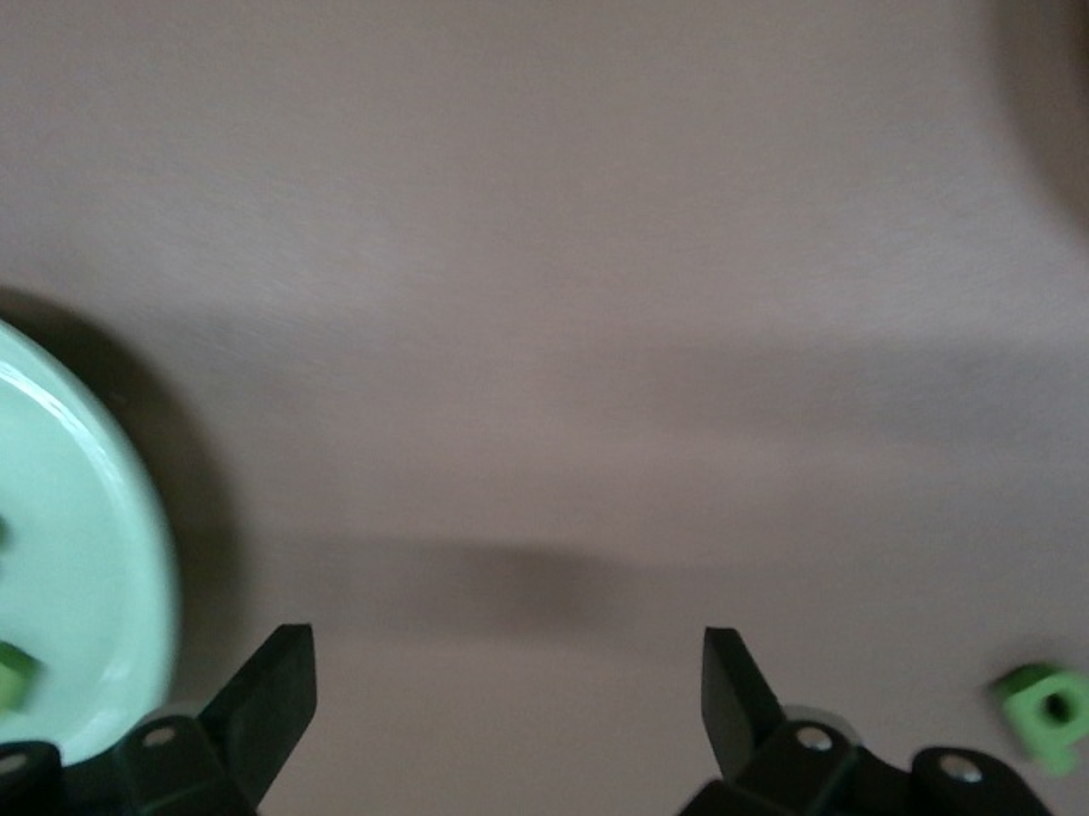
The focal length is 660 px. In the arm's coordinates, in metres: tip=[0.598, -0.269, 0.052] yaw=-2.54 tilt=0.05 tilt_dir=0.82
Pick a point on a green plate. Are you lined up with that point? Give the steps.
Green plate: pixel (89, 585)
Where the gripper would land: (528, 582)
Gap right in the picture: about -0.151 m
Gap up in the picture: about 0.001 m
Picture right, in the arm's axes = (cos(yaw), sin(yaw)) = (cos(-2.54), sin(-2.54)) = (-0.824, -0.566)
Picture up, in the arm's axes = (-sin(yaw), cos(yaw)) = (0.566, -0.824)
Move = gap right * picture right + gap up * picture up = -0.151 * (-0.824, -0.566) + 0.001 * (0.566, -0.824) = (0.125, 0.085) m
New position = tip + move = (0.598, -0.269) + (0.125, 0.085) = (0.723, -0.184) m
Length of the move = sqrt(0.125^2 + 0.085^2) = 0.151 m
Lined up (within 0.02 m)? 0.151 >= 0.02, so no
